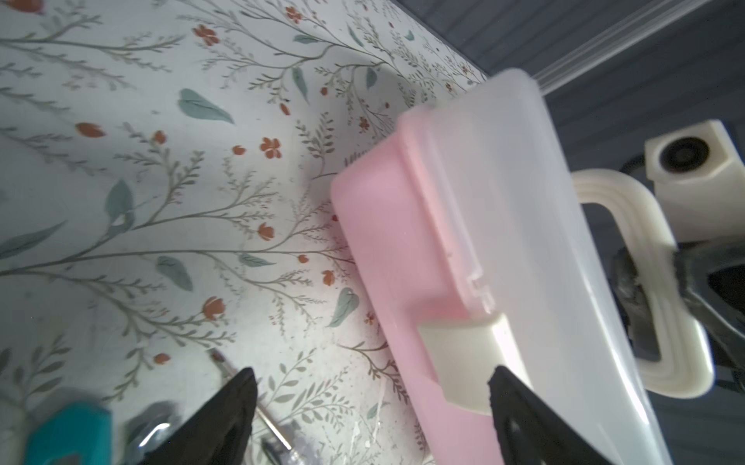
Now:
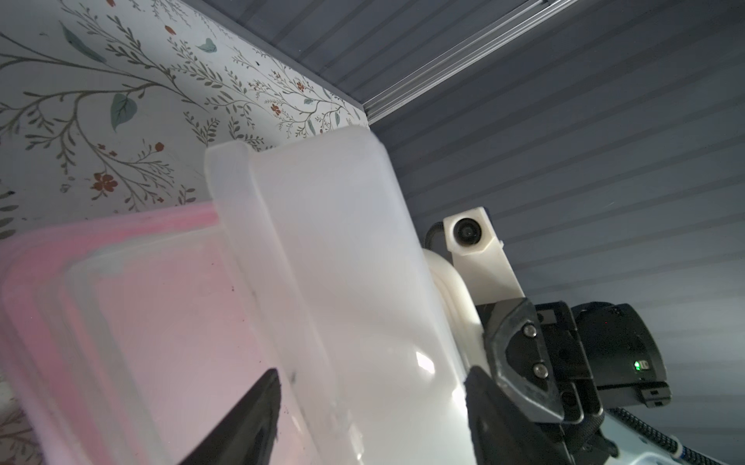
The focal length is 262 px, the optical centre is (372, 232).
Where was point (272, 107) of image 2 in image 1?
[446, 85]
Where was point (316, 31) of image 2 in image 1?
[484, 17]
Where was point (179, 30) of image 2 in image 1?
[395, 25]
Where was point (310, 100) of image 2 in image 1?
[471, 82]
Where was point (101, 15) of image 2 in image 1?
[361, 16]
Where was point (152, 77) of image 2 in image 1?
[383, 57]
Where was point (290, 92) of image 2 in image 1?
[457, 74]
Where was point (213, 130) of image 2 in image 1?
[413, 98]
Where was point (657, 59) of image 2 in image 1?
out of view
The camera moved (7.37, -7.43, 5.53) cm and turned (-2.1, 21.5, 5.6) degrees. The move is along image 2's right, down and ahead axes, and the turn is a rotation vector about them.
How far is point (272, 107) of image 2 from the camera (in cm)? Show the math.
Match in image 1: (446, 85)
Lens distortion: small, but non-square pixels can throw off triangulation
Depth ≈ 35.6 cm
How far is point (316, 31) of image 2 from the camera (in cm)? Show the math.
Match in image 1: (484, 17)
Lens distortion: small, but non-square pixels can throw off triangulation
Depth ≈ 42.3 cm
